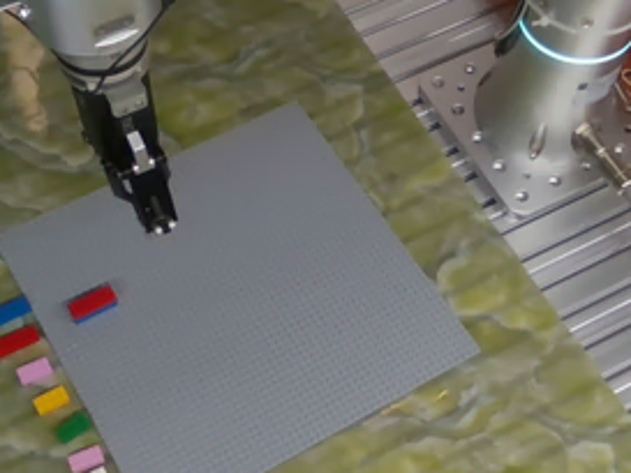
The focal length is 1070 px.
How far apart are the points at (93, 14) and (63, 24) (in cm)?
2.3
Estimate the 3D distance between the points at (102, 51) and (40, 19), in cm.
4.6
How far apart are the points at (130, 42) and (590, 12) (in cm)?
49.0
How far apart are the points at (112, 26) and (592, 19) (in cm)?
51.6
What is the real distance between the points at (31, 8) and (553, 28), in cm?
55.2
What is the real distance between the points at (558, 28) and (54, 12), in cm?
54.6
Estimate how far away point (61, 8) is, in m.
0.70
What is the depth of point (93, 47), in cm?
73.5
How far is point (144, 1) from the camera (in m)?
0.73
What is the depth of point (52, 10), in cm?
70.6
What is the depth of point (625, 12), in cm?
102.6
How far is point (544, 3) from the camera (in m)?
1.05
